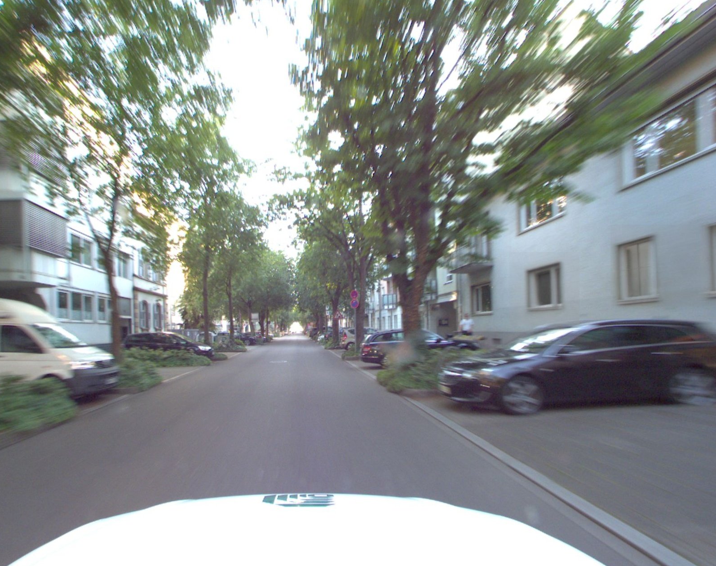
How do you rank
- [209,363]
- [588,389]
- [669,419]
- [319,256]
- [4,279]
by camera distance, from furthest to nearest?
[319,256] → [209,363] → [4,279] → [588,389] → [669,419]

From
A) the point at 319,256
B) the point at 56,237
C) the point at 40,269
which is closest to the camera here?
the point at 40,269

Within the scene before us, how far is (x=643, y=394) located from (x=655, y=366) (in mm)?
487

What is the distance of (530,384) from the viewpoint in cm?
750

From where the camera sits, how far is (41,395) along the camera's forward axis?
22.4 feet

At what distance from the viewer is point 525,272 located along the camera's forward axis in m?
18.5

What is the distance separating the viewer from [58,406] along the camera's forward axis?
273 inches

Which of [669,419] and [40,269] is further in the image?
[40,269]

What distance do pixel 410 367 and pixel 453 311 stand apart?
69.5ft

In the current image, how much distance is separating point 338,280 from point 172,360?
14.1 meters

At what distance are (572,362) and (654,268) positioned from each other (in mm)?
8597

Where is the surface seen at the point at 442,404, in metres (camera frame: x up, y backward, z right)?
(-2.35, -8.60, 1.56)

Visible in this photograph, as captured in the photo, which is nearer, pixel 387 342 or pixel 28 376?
pixel 28 376

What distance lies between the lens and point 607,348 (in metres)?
7.76

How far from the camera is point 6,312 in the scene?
824cm

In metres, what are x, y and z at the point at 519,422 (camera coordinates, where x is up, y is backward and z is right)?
(-2.08, -6.74, 2.32)

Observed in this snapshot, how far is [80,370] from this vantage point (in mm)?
8362

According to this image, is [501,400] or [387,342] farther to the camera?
[387,342]

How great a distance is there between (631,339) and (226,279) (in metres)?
26.3

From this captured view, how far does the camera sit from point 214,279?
111 feet

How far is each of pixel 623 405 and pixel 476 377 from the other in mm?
2627

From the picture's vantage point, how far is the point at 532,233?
1804 centimetres

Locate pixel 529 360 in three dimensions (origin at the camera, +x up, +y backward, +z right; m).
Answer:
(-1.30, -7.63, 2.75)
